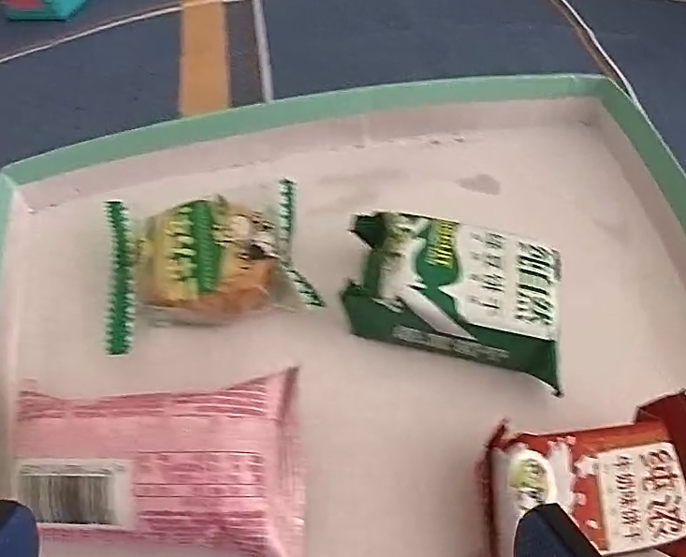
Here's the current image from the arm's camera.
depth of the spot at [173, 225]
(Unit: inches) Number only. 8.2
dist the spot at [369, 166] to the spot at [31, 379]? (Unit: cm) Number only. 16.9
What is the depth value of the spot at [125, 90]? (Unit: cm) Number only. 29.0
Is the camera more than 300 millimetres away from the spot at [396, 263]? No
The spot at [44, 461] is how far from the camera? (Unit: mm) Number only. 145
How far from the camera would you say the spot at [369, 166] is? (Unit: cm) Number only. 25.3
